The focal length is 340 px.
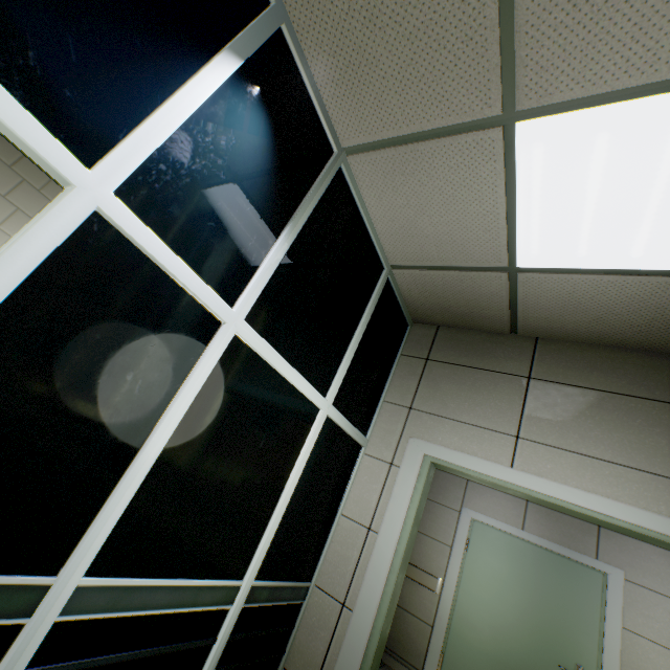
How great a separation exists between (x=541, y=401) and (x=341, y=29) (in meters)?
2.58

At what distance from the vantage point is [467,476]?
2.51 metres

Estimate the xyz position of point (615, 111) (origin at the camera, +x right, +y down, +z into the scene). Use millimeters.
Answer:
(1139, -909, 1362)

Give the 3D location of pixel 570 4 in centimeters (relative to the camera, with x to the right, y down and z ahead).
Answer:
(82, -115, 117)

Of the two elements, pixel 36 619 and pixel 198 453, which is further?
pixel 198 453

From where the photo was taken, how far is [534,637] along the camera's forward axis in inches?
158

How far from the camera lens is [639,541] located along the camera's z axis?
13.5 ft

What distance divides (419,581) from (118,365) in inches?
208

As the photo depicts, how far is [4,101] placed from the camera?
0.84 meters

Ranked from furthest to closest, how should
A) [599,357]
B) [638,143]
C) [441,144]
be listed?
[599,357], [441,144], [638,143]

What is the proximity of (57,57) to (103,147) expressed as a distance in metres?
0.22

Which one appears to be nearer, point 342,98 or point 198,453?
point 198,453

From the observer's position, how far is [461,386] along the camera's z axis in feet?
9.15

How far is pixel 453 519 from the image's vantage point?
5012 mm

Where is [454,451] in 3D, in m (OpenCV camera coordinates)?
(0.90, 0.87, 2.51)

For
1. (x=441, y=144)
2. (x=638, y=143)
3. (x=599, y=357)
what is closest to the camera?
(x=638, y=143)

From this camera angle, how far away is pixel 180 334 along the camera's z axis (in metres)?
1.34

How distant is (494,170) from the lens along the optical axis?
5.76 ft

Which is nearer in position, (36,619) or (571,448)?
(36,619)

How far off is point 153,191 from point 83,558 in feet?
4.20

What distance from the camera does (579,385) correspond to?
2.44 metres

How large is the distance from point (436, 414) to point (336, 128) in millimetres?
2172

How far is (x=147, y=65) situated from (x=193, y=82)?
0.15 m
